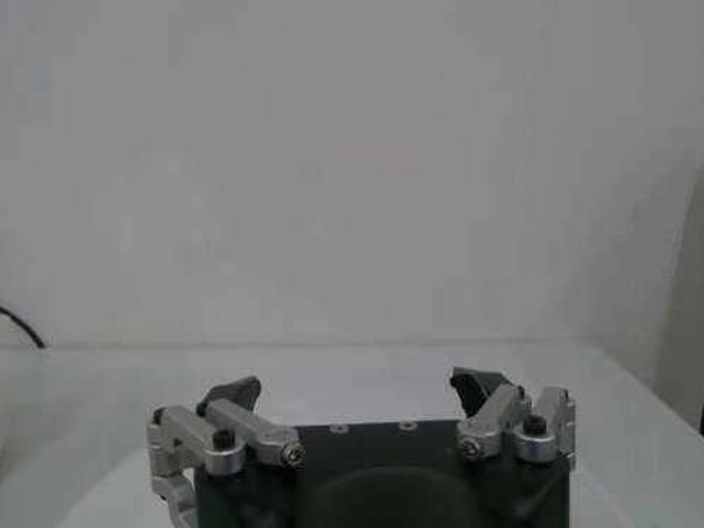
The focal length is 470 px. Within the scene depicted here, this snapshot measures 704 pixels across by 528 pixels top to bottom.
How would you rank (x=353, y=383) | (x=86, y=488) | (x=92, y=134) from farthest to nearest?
1. (x=92, y=134)
2. (x=353, y=383)
3. (x=86, y=488)

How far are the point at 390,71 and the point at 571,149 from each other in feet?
0.698

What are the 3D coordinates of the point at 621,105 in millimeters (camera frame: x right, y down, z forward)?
(281, -165, 505)

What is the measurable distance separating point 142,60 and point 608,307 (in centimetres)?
60.8

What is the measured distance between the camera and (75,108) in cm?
54.4

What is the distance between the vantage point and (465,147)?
0.527 metres

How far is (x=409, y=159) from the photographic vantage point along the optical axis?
53.5 centimetres

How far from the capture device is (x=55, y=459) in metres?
0.372

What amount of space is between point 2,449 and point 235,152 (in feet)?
1.210

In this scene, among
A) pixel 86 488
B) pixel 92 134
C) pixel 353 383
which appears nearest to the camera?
pixel 86 488

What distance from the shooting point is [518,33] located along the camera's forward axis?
493 millimetres

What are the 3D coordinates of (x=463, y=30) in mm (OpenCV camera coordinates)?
(115, -240, 495)

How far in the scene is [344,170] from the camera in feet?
1.780

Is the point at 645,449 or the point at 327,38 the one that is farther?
the point at 327,38

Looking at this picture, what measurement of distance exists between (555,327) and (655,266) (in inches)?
5.05

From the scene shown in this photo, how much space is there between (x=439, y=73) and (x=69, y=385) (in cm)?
53.4

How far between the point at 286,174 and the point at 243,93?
0.328 feet

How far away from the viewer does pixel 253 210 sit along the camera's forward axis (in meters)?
0.562

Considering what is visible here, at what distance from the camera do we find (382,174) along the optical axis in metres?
0.541

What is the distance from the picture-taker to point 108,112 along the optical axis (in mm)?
543

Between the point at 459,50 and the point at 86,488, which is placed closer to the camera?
the point at 86,488

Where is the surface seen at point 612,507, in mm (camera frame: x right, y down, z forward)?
(147, 137, 268)

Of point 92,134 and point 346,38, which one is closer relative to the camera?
point 346,38
